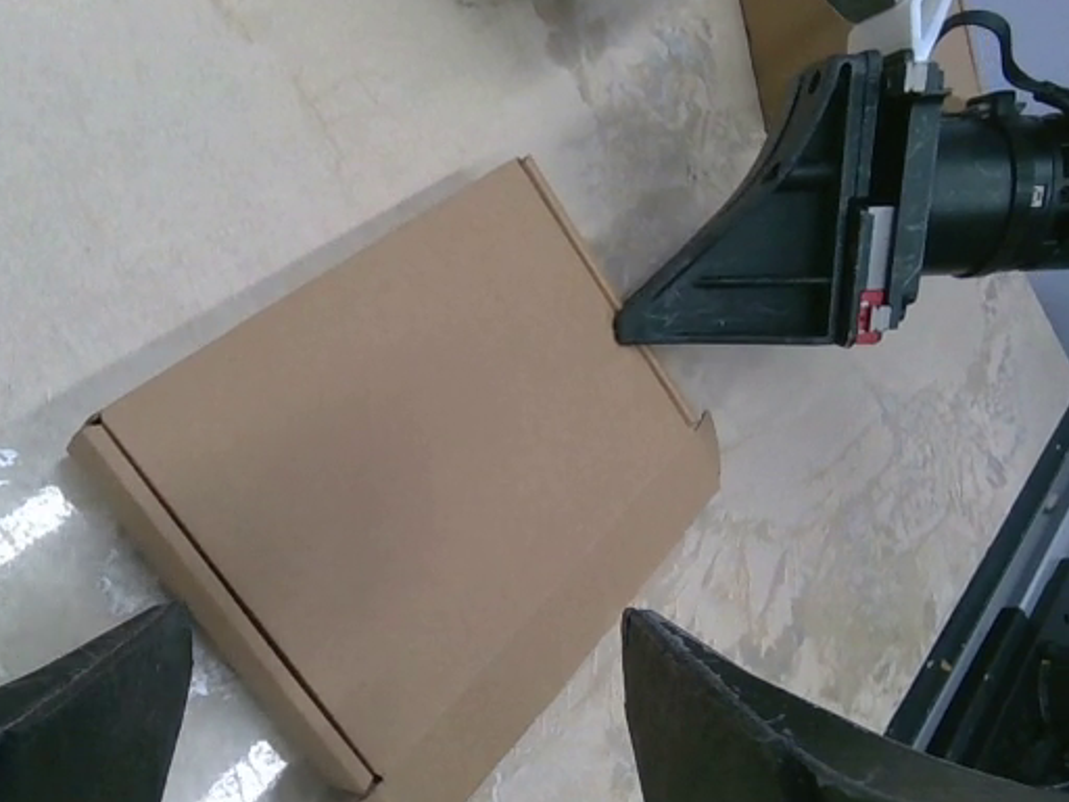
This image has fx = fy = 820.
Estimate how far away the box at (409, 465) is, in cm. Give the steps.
Physical size: about 15.9 cm
Edges: (297, 294), (557, 692)
Size in the image = sqrt((557 - 297)^2 + (692 - 294)^2) = 475 px
Depth = focal length * physical size / size in the image = 820 * 15.9 / 475 = 27.4 cm
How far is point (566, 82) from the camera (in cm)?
37.6
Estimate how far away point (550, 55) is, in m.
0.373
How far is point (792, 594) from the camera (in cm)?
39.8
